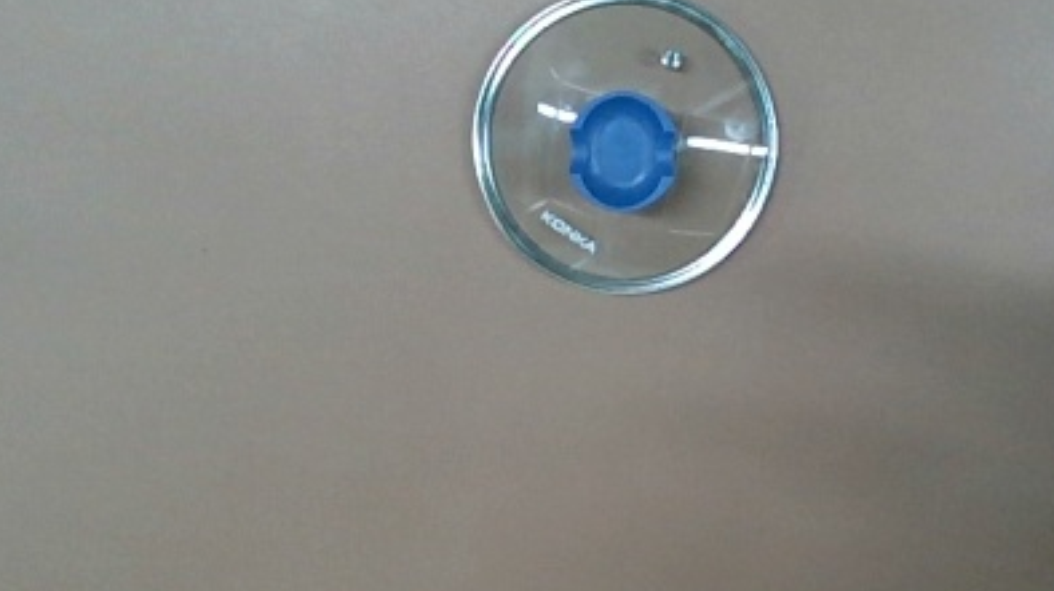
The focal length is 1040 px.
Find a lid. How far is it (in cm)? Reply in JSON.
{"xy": [627, 116], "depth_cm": 53.1}
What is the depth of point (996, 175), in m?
0.593
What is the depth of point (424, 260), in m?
0.609
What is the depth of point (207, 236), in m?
0.608
